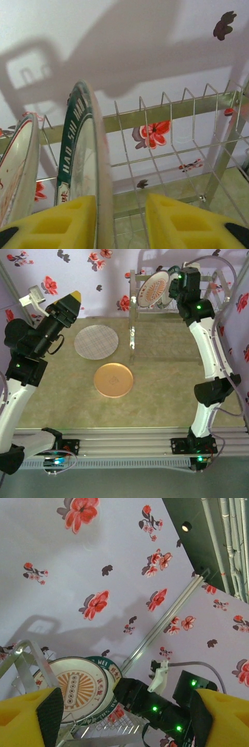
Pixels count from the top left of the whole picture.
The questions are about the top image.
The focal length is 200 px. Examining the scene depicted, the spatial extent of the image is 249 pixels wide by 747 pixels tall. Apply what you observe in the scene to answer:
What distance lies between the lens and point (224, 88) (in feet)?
1.32

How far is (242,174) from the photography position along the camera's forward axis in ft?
1.90

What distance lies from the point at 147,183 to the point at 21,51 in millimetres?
443

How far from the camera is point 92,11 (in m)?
0.27

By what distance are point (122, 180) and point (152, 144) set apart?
141mm

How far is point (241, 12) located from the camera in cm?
31.1

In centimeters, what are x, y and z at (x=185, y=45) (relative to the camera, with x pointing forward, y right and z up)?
(32.9, 9.8, 12.7)

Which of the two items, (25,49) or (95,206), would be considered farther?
(25,49)

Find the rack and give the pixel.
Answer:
[183,150]

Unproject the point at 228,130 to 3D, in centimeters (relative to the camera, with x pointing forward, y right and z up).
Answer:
(32.1, 16.3, -0.9)

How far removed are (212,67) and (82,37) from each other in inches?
9.13

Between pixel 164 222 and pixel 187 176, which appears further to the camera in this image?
pixel 187 176

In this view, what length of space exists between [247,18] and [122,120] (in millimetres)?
256

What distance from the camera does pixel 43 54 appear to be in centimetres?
29.4

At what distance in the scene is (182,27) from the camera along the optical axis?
1.012 feet

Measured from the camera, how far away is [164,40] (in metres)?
0.32

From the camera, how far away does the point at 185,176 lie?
1.890 feet

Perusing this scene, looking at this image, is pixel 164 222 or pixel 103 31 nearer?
pixel 164 222
